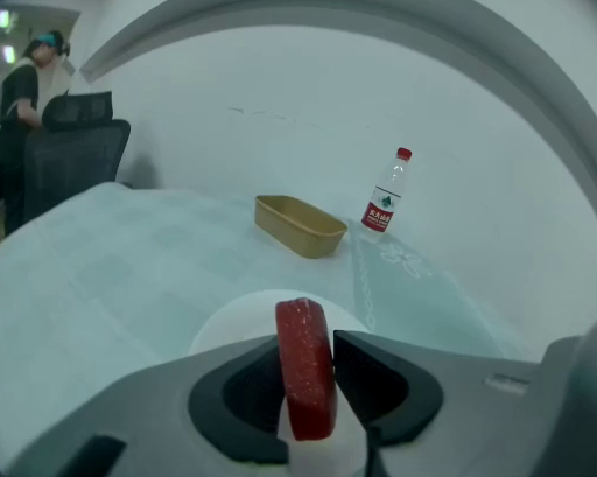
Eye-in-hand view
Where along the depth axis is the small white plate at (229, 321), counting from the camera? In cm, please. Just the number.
12.7

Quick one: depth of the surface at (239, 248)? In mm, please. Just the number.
235

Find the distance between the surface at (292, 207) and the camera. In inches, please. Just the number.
15.3

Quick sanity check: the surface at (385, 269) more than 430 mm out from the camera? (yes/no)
No.

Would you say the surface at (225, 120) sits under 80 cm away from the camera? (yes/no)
Yes.

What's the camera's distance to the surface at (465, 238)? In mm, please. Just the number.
448

